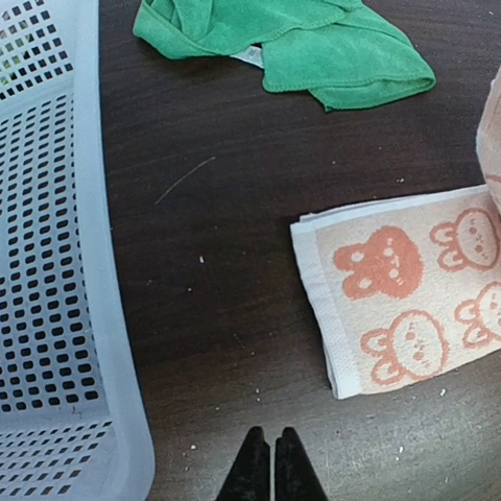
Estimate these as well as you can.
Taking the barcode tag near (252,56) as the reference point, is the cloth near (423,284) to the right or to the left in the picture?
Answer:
right
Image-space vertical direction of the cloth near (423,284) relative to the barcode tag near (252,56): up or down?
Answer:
down
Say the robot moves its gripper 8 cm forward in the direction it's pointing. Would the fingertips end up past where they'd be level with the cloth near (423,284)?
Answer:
no
